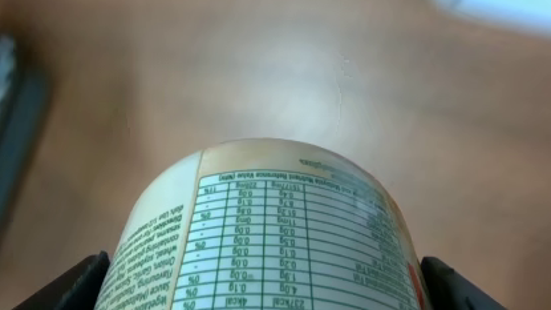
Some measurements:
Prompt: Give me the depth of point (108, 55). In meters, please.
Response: roughly 0.416m

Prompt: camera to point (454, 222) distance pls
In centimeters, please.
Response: roughly 23.1cm

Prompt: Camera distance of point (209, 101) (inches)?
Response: roughly 13.2in

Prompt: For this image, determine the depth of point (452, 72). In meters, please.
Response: roughly 0.243m

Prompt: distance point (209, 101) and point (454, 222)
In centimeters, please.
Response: roughly 19.5cm

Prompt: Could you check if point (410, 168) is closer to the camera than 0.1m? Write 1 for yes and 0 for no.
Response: 0

